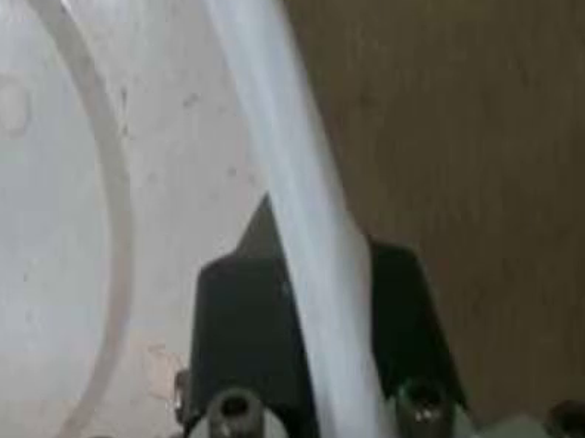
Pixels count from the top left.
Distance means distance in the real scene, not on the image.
Query: Determine the distance from the point at (517, 356) to the point at (232, 359). Round it. Use a full sentence.
Result: The 3D distance between the point at (517, 356) and the point at (232, 359) comes to 75 cm.
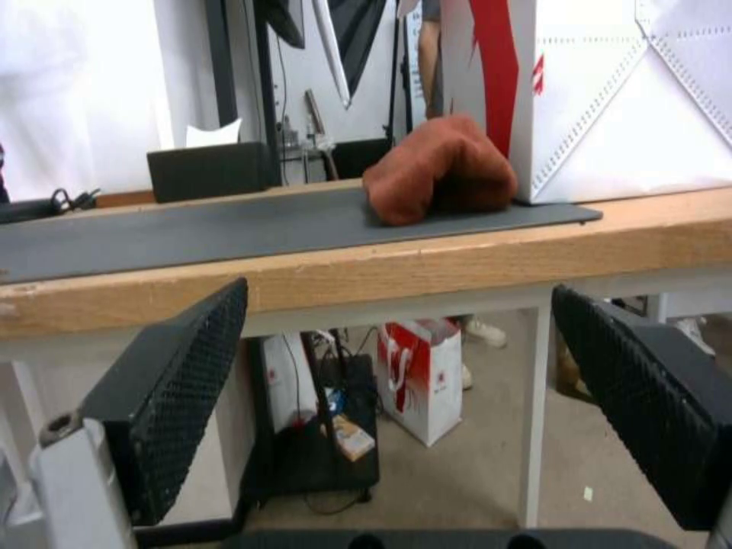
Query: Determine the distance from the point at (301, 460) to the point at (197, 334). Round it. Use a full sentence.
Result: The 3D distance between the point at (301, 460) and the point at (197, 334) comes to 119 cm.
